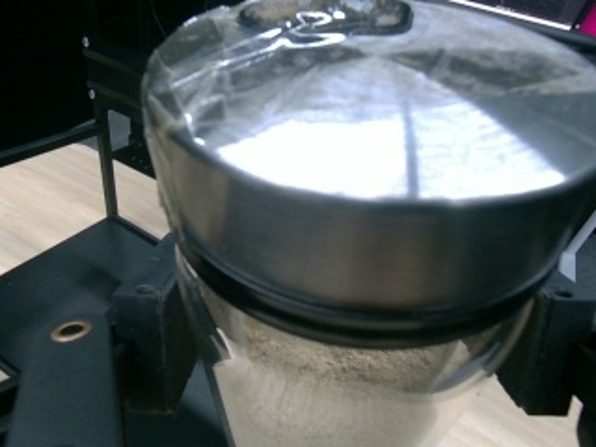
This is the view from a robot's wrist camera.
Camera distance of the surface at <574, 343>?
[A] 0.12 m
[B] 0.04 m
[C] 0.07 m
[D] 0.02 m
[C] 0.07 m
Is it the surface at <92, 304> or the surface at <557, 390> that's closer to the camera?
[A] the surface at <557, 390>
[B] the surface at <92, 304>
[A] the surface at <557, 390>
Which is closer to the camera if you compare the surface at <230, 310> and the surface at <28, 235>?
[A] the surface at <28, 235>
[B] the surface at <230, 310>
[B] the surface at <230, 310>
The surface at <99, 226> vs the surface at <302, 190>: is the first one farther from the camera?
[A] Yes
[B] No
[A] Yes
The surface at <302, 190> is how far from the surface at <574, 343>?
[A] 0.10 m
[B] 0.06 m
[B] 0.06 m
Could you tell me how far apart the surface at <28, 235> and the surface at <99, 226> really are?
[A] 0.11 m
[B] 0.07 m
[B] 0.07 m
